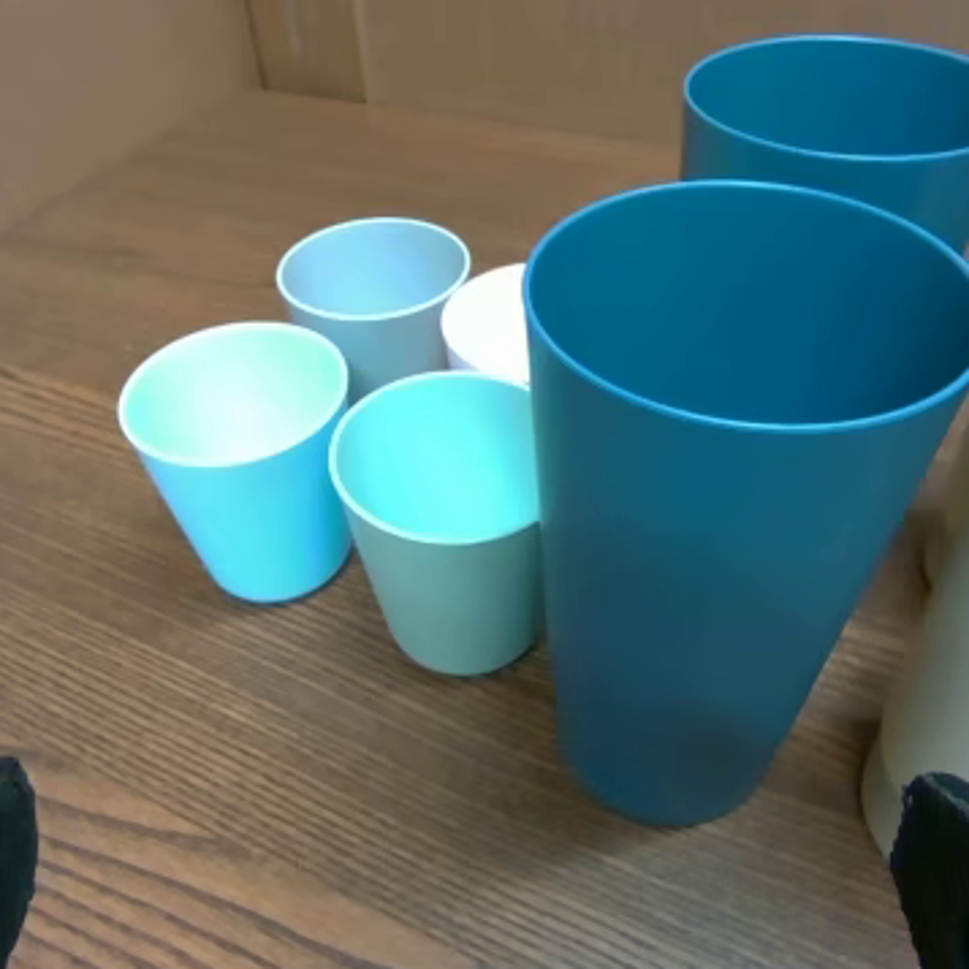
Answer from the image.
Input: To grab the dark blue cup seen at (761, 324) from the side while staying clear of the light blue cup seen at (237, 394), approach from its right or left side, camera's view?
Output: right
Input: Which of the two gets the larger horizontal pixel coordinate, the dark blue cup seen at (761, 324) or the light blue cup seen at (237, 394)?
Output: the dark blue cup
Input: First claim: the pale blue cup seen at (370, 275) is not nearer the camera than the dark blue cup seen at (761, 324). Second claim: the dark blue cup seen at (761, 324) is not nearer the camera than the pale blue cup seen at (370, 275). Which is accurate, the second claim or the first claim?
Output: the first claim
